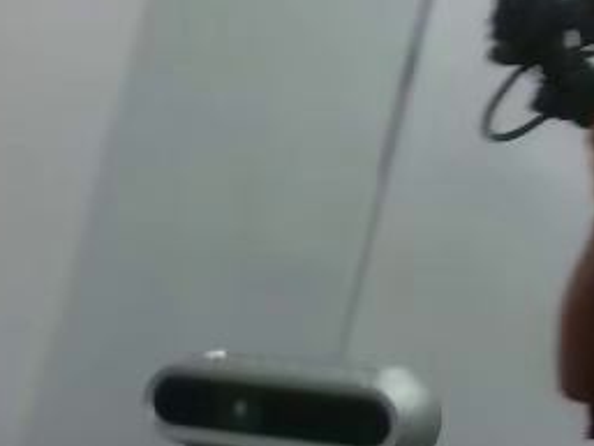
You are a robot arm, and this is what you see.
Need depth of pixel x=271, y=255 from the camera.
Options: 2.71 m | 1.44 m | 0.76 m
1.44 m
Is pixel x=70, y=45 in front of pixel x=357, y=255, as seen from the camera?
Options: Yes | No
Yes
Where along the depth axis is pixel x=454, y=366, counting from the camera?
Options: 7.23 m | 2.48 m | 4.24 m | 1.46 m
1.46 m
